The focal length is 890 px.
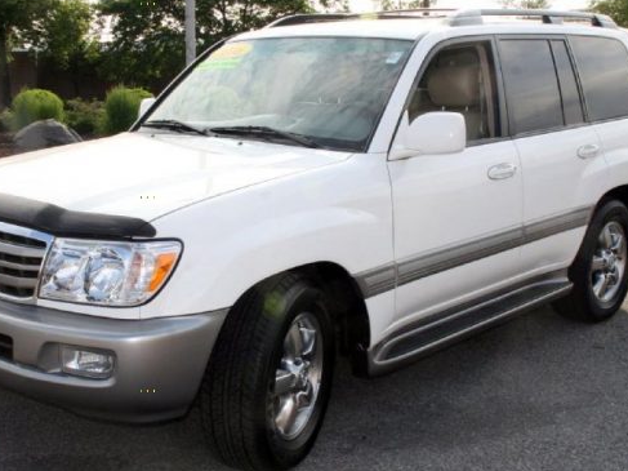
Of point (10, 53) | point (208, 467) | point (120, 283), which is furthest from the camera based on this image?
point (10, 53)

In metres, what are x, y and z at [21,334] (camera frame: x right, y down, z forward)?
(-1.06, 0.36, 3.20)

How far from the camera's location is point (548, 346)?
544 cm

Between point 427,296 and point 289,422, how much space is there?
0.97m

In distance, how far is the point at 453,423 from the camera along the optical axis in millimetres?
4226

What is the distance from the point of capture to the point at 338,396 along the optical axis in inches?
180

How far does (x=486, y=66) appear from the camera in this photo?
15.8 ft

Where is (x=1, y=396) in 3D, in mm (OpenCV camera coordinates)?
(-1575, 813, 4430)

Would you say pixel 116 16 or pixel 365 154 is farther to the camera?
pixel 116 16

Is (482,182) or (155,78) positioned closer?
(482,182)

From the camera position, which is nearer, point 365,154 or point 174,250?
point 174,250

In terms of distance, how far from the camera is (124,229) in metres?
3.12

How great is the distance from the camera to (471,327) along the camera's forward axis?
4508mm

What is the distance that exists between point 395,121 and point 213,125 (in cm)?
100

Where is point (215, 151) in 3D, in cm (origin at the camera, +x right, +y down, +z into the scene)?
(-45, -39, 411)

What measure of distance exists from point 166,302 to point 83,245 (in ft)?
1.20

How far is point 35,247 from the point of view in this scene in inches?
128

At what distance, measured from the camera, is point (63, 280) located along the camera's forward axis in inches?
126

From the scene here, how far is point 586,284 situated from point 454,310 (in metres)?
1.47

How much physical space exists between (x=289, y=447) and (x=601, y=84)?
3351 millimetres

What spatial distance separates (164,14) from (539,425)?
38755mm

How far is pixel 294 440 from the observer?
12.3 feet

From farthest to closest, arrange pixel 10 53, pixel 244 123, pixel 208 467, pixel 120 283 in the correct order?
pixel 10 53, pixel 244 123, pixel 208 467, pixel 120 283
